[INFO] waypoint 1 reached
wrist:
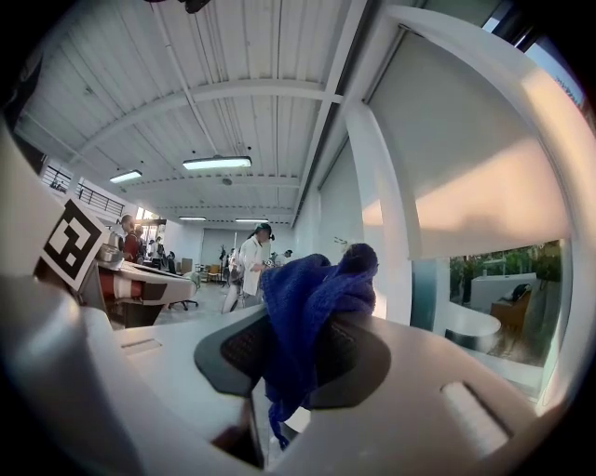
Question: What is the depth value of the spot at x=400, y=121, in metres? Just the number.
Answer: 0.66

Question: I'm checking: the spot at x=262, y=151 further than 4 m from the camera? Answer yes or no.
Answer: no

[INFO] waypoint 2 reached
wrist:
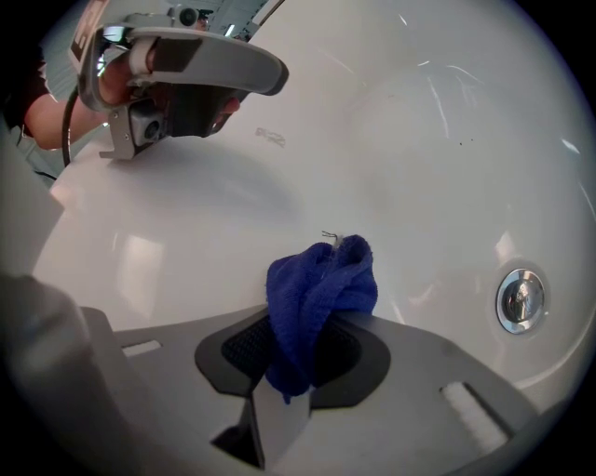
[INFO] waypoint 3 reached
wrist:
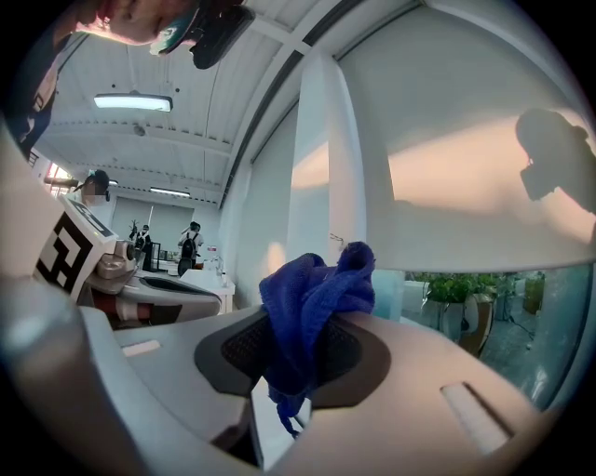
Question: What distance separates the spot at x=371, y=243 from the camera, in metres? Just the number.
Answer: 0.39

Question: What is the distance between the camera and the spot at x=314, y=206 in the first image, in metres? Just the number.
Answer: 2.62

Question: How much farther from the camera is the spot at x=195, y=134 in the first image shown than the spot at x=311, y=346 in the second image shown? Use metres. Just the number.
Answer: 1.49

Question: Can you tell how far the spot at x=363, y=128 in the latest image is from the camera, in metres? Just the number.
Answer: 0.45

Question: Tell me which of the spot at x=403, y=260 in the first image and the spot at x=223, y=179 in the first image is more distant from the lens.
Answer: spot at x=223, y=179 in the first image

